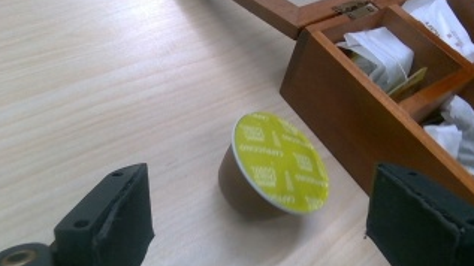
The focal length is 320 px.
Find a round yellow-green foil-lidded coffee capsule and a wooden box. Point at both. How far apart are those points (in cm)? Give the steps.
Round yellow-green foil-lidded coffee capsule: at (280, 165), depth: about 14.0 cm
Wooden box: at (367, 126), depth: about 16.0 cm
Gap across the image: about 5.0 cm
Depth gap = 16.0 - 14.0 = 2.0 cm
Distance = sqrt(gap across the image^2 + depth gap^2) = sqrt(5.0^2 + 2.0^2) = 5.4 cm
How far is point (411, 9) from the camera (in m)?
0.201
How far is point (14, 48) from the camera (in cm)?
20.1
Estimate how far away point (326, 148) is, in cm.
19.4
